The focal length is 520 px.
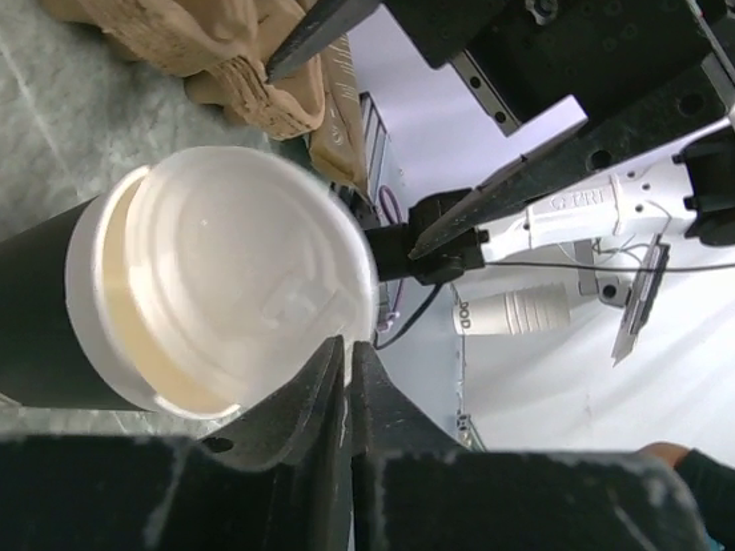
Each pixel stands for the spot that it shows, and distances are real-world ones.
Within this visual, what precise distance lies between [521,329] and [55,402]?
91.7 centimetres

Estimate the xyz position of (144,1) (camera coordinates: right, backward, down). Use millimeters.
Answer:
(-103, -243, -127)

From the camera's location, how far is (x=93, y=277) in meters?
0.141

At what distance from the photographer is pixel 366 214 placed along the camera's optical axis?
25.53 inches

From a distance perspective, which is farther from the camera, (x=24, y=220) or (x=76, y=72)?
(x=76, y=72)

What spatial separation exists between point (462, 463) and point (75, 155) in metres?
0.299

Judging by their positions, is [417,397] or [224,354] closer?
[224,354]

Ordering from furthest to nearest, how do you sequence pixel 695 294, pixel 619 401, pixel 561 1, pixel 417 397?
pixel 619 401 → pixel 695 294 → pixel 417 397 → pixel 561 1

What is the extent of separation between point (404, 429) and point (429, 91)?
29.19 inches

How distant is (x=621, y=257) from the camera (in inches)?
35.30

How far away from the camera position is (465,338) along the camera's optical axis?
111.9 centimetres

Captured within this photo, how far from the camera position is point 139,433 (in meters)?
0.279

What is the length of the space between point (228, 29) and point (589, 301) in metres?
0.870

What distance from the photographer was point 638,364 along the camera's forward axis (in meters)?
1.285

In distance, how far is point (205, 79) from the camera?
13.86 inches

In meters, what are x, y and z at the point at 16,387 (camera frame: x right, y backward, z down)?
(-0.124, -0.182, 0.040)

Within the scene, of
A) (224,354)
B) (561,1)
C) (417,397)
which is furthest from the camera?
(417,397)

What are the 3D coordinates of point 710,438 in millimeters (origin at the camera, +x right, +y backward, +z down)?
(949, -1413, 451)

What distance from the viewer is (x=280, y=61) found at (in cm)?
19.7

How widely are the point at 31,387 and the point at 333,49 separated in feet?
1.627

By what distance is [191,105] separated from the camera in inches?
14.71

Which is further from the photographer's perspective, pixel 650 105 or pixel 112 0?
pixel 112 0

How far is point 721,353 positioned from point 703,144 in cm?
95.5
